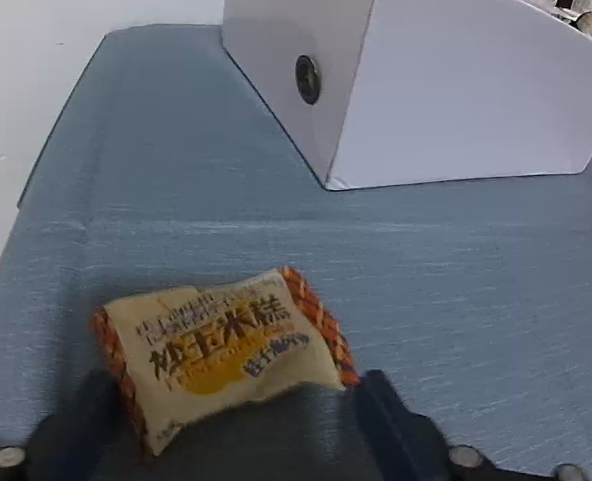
* **depth reading for pixel (532,272) (mm):** 192
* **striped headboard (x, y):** Striped headboard not visible
